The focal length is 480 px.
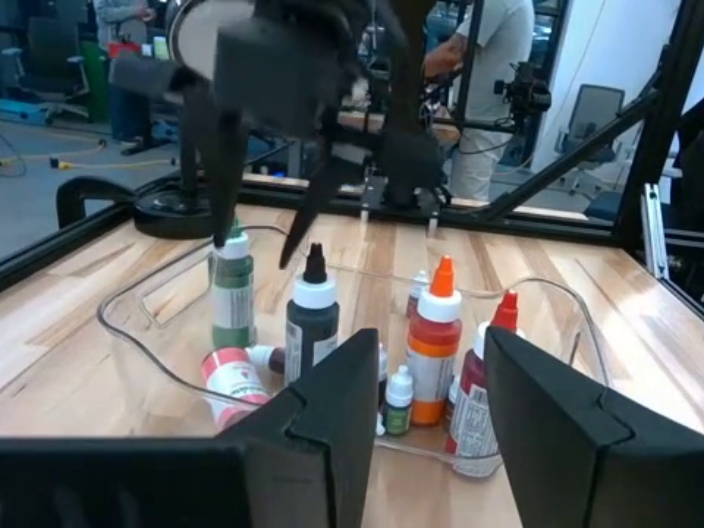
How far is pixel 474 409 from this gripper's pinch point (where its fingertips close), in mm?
192

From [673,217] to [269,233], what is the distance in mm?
2183

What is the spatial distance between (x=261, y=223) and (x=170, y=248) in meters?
0.14

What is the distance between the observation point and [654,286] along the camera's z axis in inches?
24.13

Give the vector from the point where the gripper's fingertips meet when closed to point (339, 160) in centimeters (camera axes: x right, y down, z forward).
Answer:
(-2.6, -8.1, 17.1)

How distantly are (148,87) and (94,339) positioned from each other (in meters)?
0.24

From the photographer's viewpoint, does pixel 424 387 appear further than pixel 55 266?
No

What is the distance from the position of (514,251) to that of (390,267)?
0.22 metres

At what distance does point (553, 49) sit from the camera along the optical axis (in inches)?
160.60

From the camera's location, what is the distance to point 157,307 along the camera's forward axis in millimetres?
462

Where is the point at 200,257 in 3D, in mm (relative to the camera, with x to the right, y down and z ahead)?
(-176, -8, 572)

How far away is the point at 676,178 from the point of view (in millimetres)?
2145

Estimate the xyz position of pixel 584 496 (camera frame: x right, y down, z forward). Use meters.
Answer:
(0.031, 0.031, 0.060)

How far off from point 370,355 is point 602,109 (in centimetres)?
490.3

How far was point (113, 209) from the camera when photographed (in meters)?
0.65

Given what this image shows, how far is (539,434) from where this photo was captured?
0.240ft

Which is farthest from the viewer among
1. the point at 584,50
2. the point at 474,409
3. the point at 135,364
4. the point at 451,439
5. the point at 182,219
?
the point at 584,50

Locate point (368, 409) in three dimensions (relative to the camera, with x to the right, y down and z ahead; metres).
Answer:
(0.003, 0.027, 0.087)

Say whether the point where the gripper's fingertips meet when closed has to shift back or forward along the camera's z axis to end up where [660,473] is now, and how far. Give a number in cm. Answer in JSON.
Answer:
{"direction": "back", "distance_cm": 6.3}

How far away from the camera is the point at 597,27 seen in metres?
3.95

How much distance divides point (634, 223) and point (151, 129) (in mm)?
4391

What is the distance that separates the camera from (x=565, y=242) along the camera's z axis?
2.465ft

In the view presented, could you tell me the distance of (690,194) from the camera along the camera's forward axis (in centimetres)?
201.7

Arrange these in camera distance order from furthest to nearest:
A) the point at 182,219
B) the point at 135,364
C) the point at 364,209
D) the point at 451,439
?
1. the point at 364,209
2. the point at 182,219
3. the point at 135,364
4. the point at 451,439

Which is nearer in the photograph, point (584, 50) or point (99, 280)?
point (99, 280)

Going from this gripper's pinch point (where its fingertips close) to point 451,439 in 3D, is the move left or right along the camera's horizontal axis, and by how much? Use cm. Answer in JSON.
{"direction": "right", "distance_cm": 4.6}

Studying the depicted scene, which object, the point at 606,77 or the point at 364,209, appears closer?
the point at 364,209
